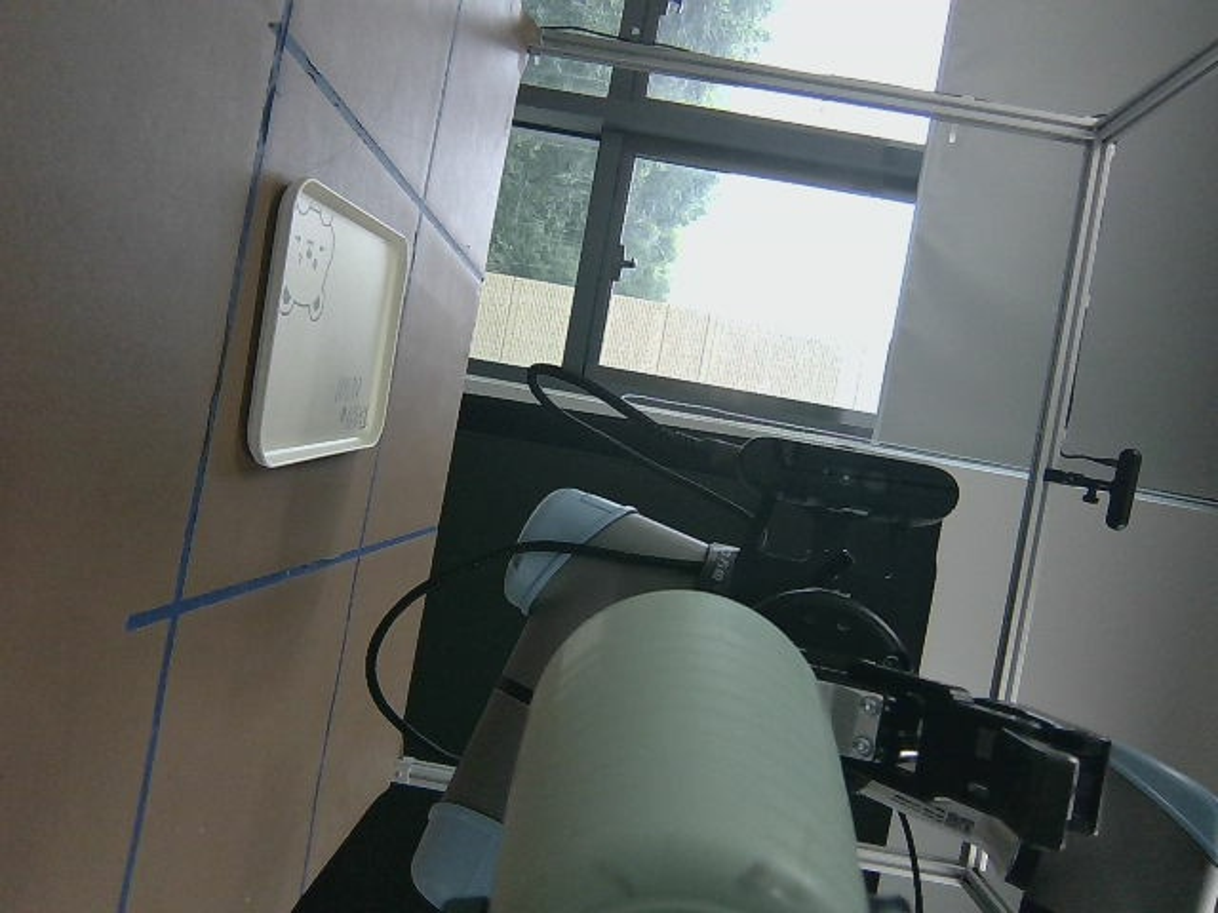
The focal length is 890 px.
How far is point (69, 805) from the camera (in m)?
0.506
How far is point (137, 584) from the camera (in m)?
0.539
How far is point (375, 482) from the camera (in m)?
1.003
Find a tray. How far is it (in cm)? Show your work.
Position in the image: (332, 309)
Endpoints: (312, 459), (348, 203)
Apparent size = √((348 - 312)² + (459 - 203)²) = 259 px
True size ≈ 22.1 cm
Distance = focal length · true size / apparent size = 890 · 22.1 / 259 = 75.9 cm
